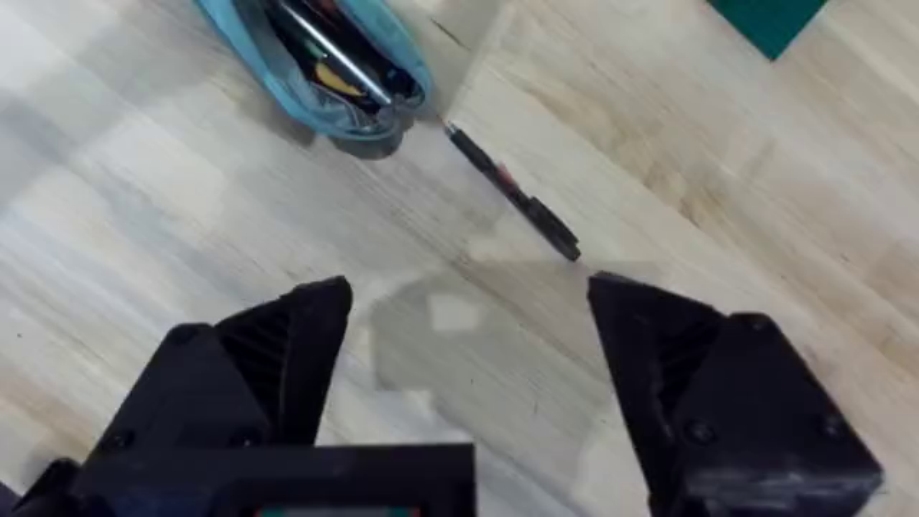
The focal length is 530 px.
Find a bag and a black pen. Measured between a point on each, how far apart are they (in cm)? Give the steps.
Bag: at (310, 102), depth: about 30.6 cm
Black pen: at (532, 207), depth: about 38.3 cm
Difference in the image plane: about 14.9 cm
Depth difference = 38.3 - 30.6 = 7.7 cm
Straight-line distance = sqrt(difference in the image plane^2 + depth difference^2) = sqrt(14.9^2 + 7.7^2) = 16.8 cm
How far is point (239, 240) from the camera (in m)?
0.378
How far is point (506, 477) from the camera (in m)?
0.385
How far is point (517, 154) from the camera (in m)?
0.387
